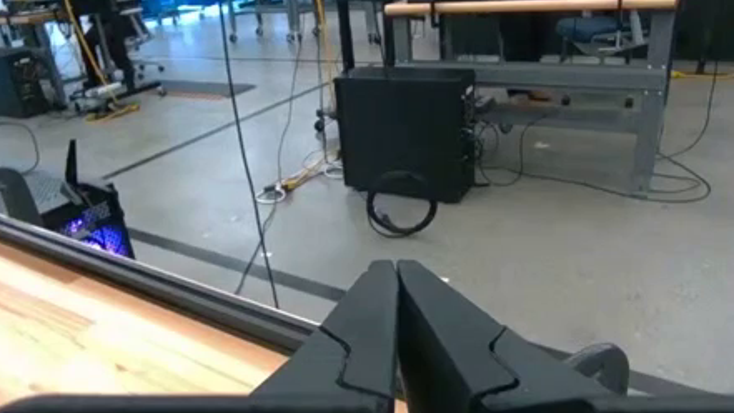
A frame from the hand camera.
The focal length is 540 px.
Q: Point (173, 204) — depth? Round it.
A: Somewhere near 261 cm.
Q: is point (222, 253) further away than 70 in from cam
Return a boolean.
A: True
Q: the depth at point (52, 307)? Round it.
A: Approximately 46 cm.
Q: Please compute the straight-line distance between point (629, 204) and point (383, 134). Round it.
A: Straight line: 116 cm.
